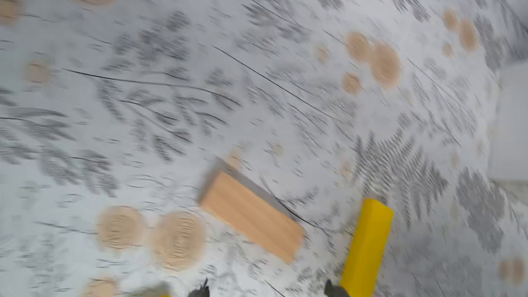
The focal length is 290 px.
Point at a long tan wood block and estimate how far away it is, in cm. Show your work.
Location: (231, 202)
Edges: (244, 234), (265, 201)
Size in pixels = √((265 - 244)² + (234 - 201)²) = 39 px
True size ≈ 2.8 cm
Depth = focal length · true size / size in pixels = 290 · 2.8 / 39 = 20.8 cm
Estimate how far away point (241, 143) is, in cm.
23.5
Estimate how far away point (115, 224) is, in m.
0.191
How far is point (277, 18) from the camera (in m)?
0.256
